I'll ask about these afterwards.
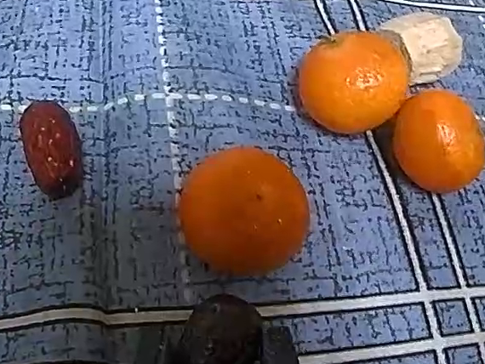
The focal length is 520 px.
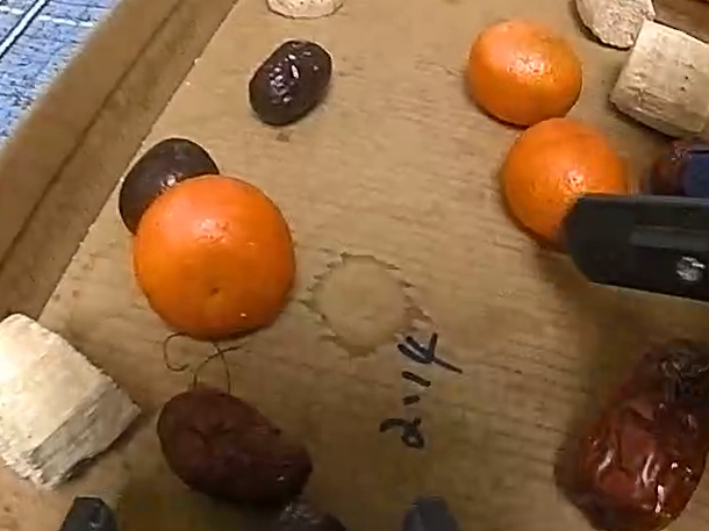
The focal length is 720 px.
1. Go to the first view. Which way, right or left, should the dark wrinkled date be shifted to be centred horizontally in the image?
Right.
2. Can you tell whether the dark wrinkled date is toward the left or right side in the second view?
Right.
